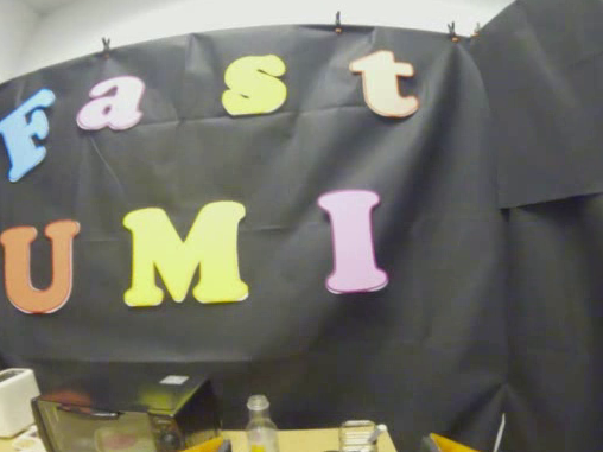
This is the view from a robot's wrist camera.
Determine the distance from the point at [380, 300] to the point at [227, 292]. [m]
0.408 meters.
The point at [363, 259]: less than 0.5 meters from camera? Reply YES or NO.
NO.
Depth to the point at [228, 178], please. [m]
1.069 meters.
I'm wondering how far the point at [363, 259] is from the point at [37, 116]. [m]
1.252 meters.
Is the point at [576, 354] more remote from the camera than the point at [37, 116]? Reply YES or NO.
NO.
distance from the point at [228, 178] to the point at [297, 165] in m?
0.198 meters.
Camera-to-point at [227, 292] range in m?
0.979 meters.
